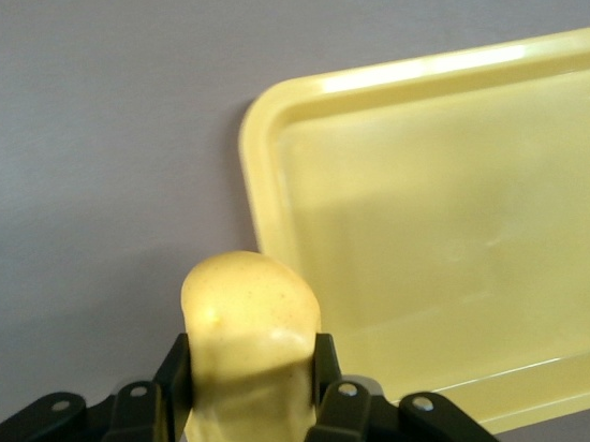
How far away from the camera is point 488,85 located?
0.282 meters

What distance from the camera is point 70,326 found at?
0.271 metres

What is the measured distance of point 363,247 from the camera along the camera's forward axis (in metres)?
0.290

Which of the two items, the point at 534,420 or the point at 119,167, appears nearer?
the point at 119,167

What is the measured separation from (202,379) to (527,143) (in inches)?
10.86

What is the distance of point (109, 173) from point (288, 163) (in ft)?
0.374

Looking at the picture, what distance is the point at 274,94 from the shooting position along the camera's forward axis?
0.244 metres

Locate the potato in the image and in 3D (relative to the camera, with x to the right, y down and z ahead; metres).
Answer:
(249, 320), at (-0.014, 0.031, 0.131)

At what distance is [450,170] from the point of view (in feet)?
0.957

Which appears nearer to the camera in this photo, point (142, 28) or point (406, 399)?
point (406, 399)

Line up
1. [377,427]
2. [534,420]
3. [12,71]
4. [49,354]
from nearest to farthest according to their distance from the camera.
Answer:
[377,427] → [12,71] → [49,354] → [534,420]

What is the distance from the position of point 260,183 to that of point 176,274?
3.34 inches

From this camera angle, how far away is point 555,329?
12.76 inches

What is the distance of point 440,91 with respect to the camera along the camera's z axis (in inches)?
10.90

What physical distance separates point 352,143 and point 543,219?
15.5 cm

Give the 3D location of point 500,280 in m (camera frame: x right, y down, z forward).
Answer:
(0.152, 0.044, 0.311)

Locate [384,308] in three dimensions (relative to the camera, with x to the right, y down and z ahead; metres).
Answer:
(0.064, 0.063, 0.301)

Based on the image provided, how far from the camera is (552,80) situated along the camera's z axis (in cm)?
29.3
